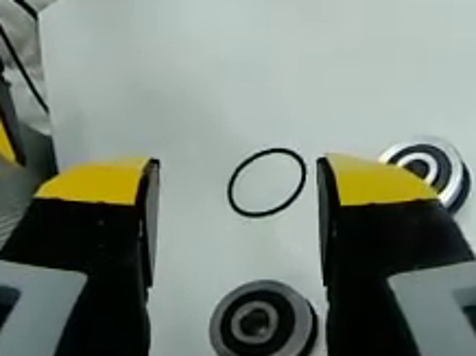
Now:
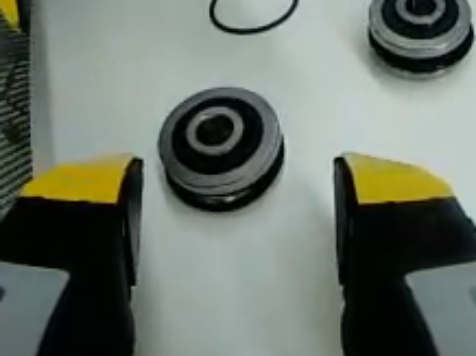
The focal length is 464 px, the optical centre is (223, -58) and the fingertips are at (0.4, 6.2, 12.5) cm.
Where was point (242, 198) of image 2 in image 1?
out of view
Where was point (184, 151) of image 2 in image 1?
[231, 341]
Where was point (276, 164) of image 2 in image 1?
[311, 339]
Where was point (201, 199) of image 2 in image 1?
out of view
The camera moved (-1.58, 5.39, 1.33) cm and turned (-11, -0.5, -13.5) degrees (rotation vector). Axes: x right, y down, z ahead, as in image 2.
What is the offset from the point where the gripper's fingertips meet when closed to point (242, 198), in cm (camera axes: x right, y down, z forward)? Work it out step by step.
In image 1: out of view, so can't triangulate
Depth ≈ 13.3 cm
Right of the camera ≈ 0.6 cm
Down from the camera ≈ 8.2 cm
From the fingertips = (right, down, depth) - fingertips = (0.6, 8.2, 13.3) - (0.4, 6.2, 12.5) = (0.2, 2.0, 0.8) cm
Between the fingers? no
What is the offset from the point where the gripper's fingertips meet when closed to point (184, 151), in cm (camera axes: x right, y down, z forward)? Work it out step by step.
In image 1: (231, 341)
Lens distortion: too large to triangulate
Depth ≈ 14.1 cm
Right of the camera ≈ -1.3 cm
Down from the camera ≈ 6.9 cm
From the fingertips = (right, down, depth) - fingertips = (-1.3, 6.9, 14.1) - (0.4, 6.2, 12.5) = (-1.7, 0.7, 1.6) cm
Between the fingers? no
